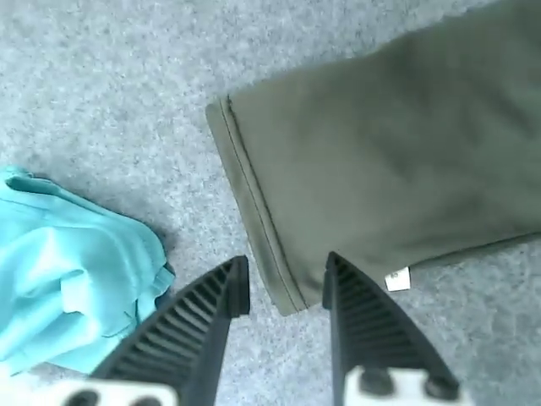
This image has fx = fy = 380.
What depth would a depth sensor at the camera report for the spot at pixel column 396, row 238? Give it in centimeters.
Approximately 26.1 cm.
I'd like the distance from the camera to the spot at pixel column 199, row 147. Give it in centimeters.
Approximately 28.2 cm.
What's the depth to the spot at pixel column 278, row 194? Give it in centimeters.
Approximately 27.3 cm.
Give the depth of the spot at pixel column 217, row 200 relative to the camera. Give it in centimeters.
Approximately 28.1 cm.
